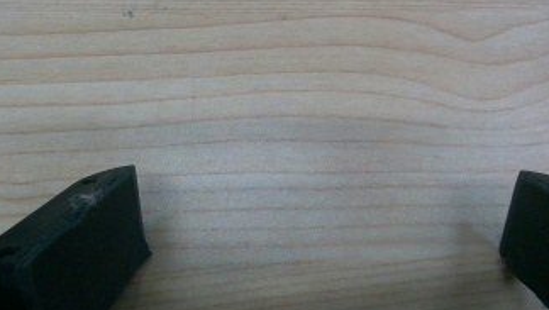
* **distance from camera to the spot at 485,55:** 0.124 m.
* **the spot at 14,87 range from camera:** 0.122 m.
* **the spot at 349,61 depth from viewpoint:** 0.124 m.
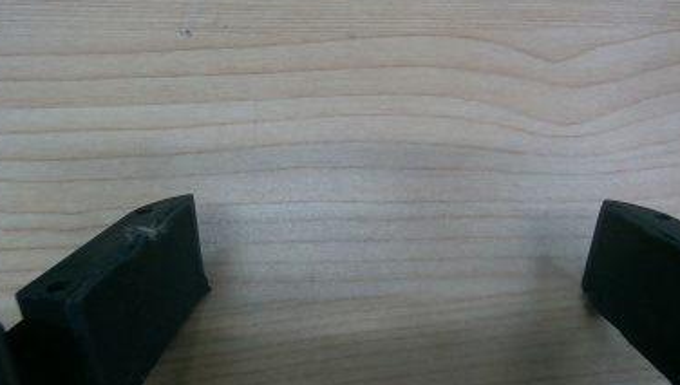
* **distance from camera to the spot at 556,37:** 0.130 m.
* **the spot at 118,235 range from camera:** 0.070 m.
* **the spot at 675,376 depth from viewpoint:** 0.060 m.
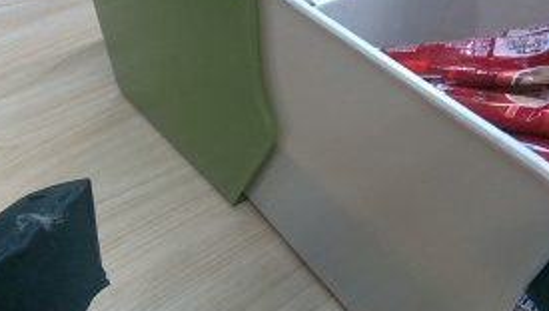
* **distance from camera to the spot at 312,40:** 0.112 m.
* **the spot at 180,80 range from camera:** 0.186 m.
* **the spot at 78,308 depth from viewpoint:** 0.077 m.
